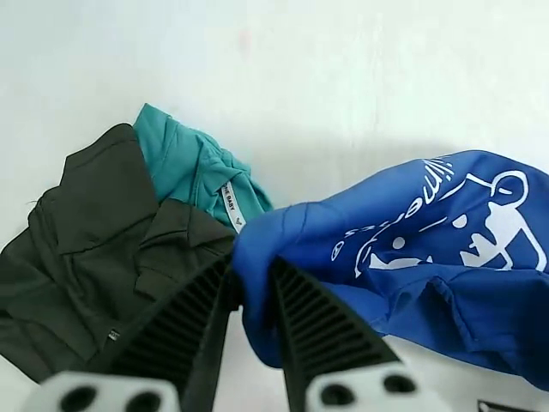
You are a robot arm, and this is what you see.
[request] How much is the distance from the spot at x=157, y=145 to the spot at x=111, y=314? Measure in mm. Reply in plain English.
[reply] It comes to 129 millimeters.
[request] Estimate, in the real 3D scene, the distance from the spot at x=230, y=40 to the spot at x=376, y=378. Measure in mm. Reply in plain English.
[reply] Best guess: 301 millimeters.
[request] Based on this photo, what's the distance between the spot at x=69, y=269 and the spot at x=520, y=245? Measure in mm. Reply in plain English.
[reply] ~294 millimeters
[request] The spot at x=376, y=378 — depth? Measure in mm. Reply in plain English.
[reply] Close to 74 millimeters.
[request] Check whether the distance from the camera to the spot at x=69, y=269 is below 100 millimeters.
[reply] No.
[request] Find the distance between the spot at x=157, y=145 and the camera. Measure in mm. Reply in plain English.
[reply] Looks like 308 millimeters.
